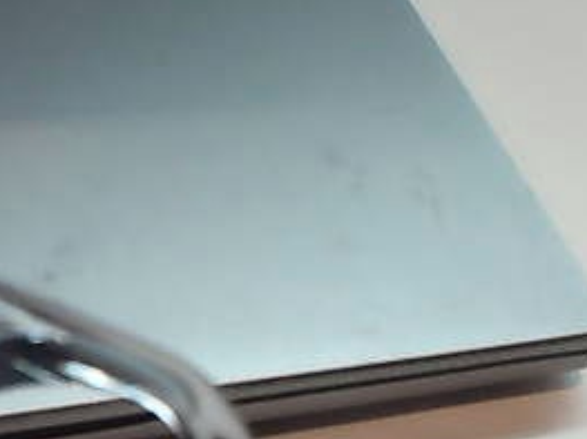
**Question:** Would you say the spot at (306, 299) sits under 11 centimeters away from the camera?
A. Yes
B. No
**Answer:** B

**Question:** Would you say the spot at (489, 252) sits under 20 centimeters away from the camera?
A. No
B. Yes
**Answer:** A

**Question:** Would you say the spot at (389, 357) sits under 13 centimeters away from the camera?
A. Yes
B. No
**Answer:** B

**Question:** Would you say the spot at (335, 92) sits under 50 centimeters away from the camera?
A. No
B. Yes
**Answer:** B

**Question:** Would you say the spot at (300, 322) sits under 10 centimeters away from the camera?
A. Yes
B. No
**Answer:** B

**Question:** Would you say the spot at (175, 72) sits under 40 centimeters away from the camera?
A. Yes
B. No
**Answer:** A

